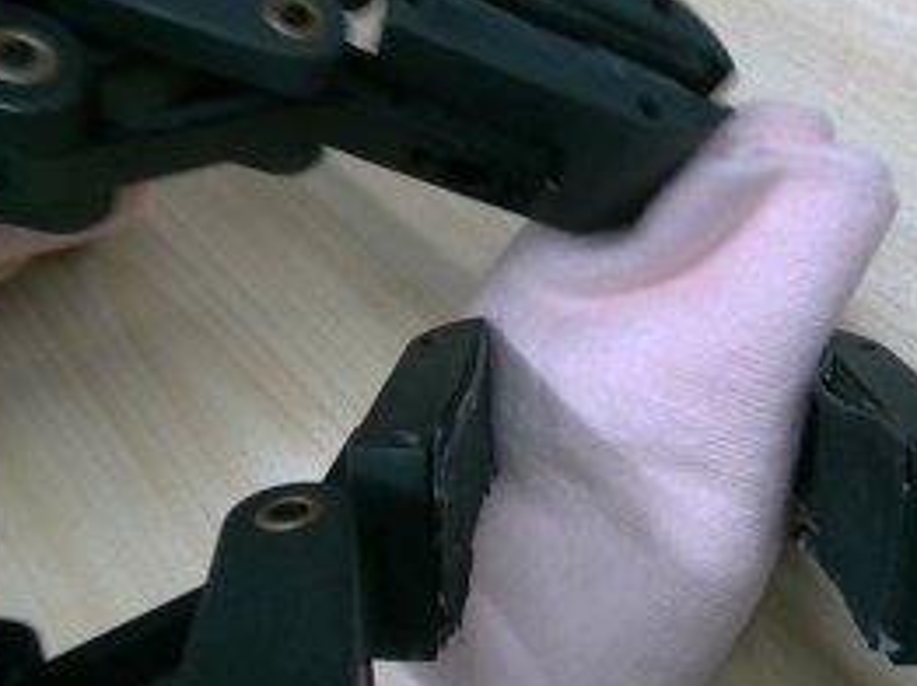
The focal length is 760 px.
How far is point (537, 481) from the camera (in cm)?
8.7
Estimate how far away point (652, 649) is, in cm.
8.2
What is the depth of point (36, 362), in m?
0.150
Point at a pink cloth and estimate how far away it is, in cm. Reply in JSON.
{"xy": [663, 320], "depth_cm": 8.1}
